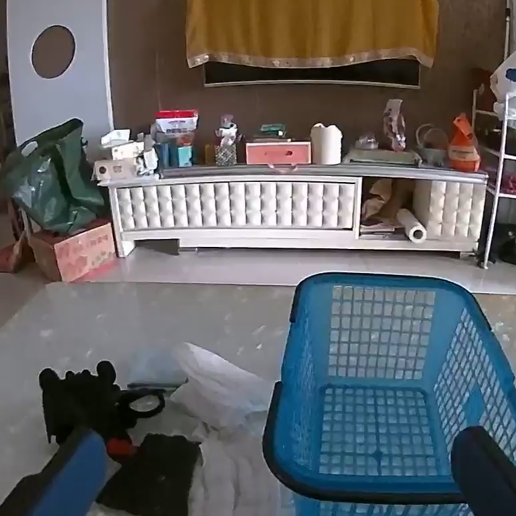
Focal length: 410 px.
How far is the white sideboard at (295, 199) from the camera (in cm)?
177.7
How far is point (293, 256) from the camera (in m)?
1.779
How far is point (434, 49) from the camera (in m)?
1.510
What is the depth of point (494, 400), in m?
0.282
